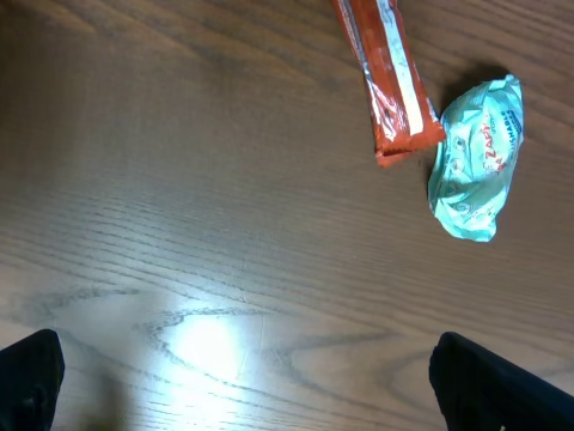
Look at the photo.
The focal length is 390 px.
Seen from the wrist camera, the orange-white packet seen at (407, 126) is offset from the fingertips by 11.5 centimeters to the right.
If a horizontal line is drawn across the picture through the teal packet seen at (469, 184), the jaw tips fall below it.
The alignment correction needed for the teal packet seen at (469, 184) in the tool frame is 16.6 centimeters to the right and 3.2 centimeters down.
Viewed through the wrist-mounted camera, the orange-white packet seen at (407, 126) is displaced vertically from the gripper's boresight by 0.9 centimeters up.
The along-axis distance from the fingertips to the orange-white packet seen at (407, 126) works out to 20.3 centimeters.
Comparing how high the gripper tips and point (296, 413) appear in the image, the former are higher.
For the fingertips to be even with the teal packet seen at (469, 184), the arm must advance 19.5 centimeters.
